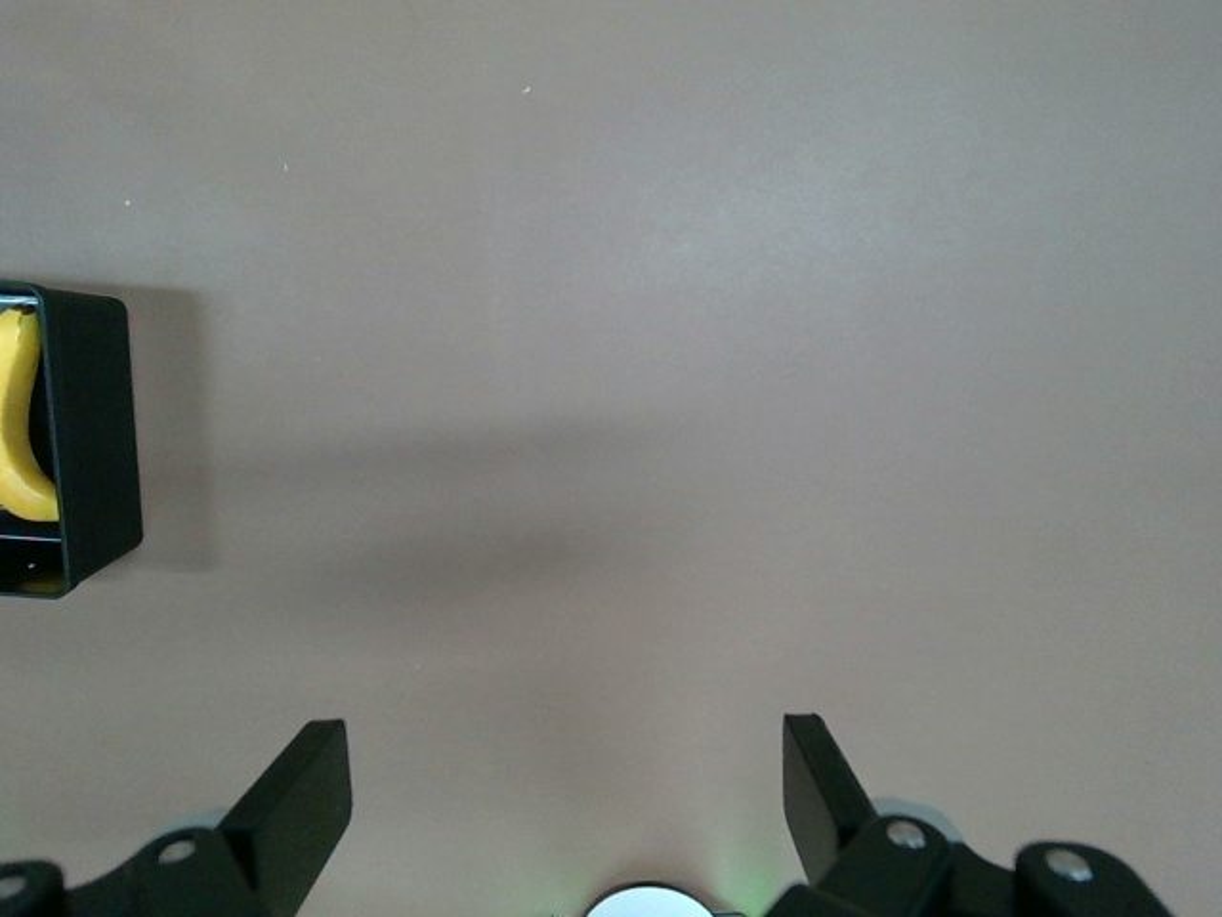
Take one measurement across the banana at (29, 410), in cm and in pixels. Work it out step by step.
Actual span ≈ 16.8 cm
Edges: (29, 310), (29, 520)
Span in the image = 520 − 310 = 210 px
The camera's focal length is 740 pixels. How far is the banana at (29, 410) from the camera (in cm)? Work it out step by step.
Depth = focal length × actual span ÷ span in the image = 740 × 16.8 ÷ 210 = 59.2 cm
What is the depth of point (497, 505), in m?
0.644
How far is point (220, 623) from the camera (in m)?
0.679
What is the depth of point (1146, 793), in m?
0.664
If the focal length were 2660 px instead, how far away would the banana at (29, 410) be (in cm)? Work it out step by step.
Depth = focal length × actual span ÷ span in the image = 2660 × 16.8 ÷ 210 = 212.8 cm
